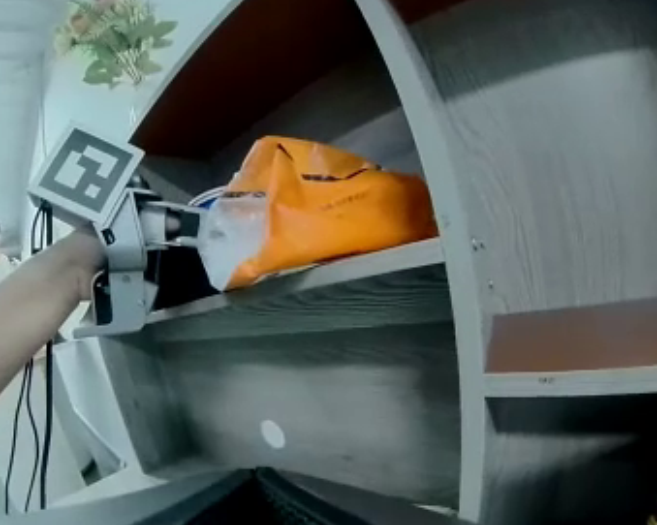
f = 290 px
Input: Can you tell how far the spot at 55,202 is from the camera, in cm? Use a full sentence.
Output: The estimated depth of the spot at 55,202 from the camera is 15.2 cm.
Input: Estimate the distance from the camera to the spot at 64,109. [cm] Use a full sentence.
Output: The z-distance from the camera to the spot at 64,109 is 87.5 cm.
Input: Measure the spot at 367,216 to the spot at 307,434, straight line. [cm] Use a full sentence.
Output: The distance from the spot at 367,216 to the spot at 307,434 is 31.4 cm.
